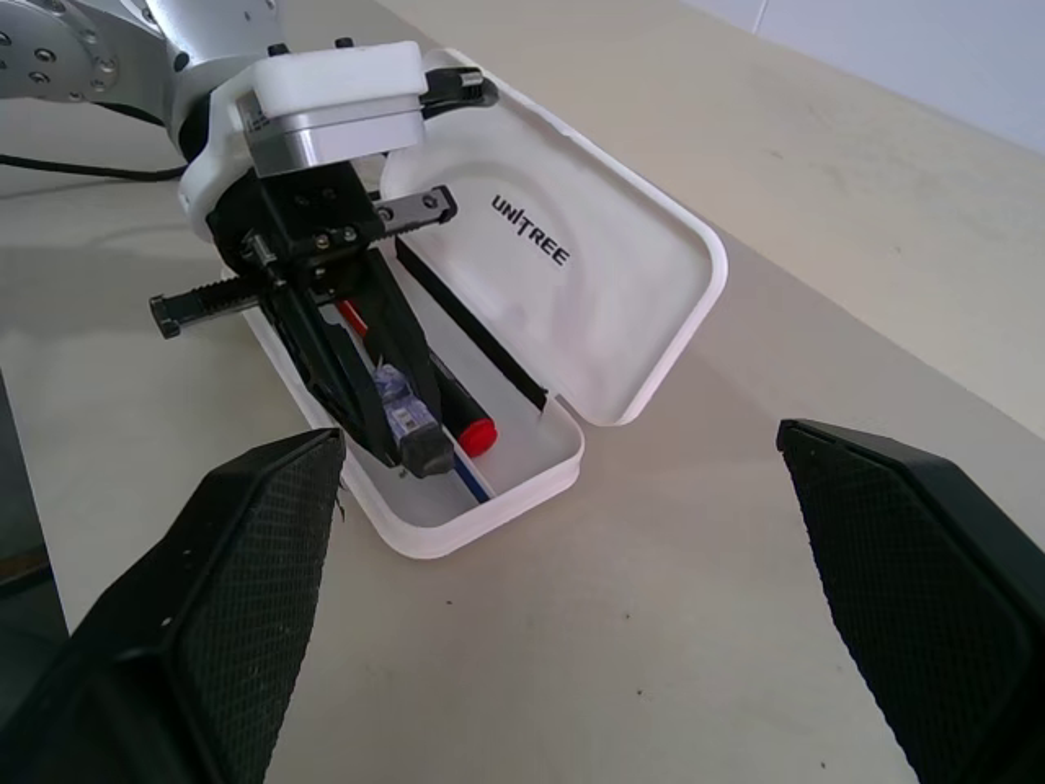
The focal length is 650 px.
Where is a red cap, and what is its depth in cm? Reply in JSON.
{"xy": [477, 440], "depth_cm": 25.3}
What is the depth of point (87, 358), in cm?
28.5
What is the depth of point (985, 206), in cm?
48.4
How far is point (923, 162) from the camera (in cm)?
53.0
